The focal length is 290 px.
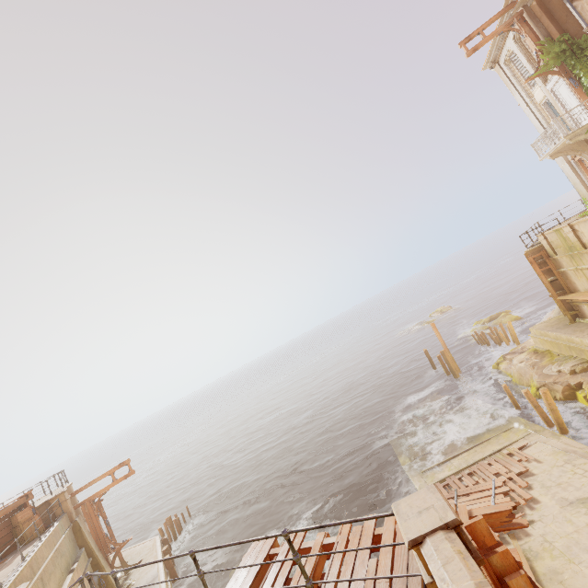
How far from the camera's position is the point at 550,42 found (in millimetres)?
15899

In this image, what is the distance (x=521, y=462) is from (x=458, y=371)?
1468 cm

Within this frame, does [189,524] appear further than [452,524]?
Yes

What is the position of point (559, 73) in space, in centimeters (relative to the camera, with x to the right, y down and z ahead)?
(1440, -1196, 1598)

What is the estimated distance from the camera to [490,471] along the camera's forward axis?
13.4 metres

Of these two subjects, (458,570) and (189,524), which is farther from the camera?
(189,524)

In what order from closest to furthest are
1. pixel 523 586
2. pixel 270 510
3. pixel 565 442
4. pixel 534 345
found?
pixel 523 586 < pixel 565 442 < pixel 534 345 < pixel 270 510

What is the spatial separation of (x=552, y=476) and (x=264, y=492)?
22359 millimetres

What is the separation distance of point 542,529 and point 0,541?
23142 millimetres

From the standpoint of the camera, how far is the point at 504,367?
22.4 meters

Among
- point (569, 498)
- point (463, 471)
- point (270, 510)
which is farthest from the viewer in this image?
point (270, 510)

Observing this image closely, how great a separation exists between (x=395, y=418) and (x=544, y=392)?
15.1 m

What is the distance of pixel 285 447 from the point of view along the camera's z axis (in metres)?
34.7

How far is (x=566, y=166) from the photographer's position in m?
20.0

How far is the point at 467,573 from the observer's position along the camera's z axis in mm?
2224

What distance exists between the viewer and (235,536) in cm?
2194

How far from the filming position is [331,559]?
4508mm

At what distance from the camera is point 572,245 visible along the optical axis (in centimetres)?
1576

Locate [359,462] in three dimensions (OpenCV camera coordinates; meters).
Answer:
(5.12, 13.20, 23.09)

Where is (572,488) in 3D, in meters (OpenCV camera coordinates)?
(9.73, 6.78, 10.29)

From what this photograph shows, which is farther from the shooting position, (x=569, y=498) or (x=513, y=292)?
(x=513, y=292)

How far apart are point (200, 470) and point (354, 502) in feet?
110

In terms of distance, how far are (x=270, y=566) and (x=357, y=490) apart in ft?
57.7
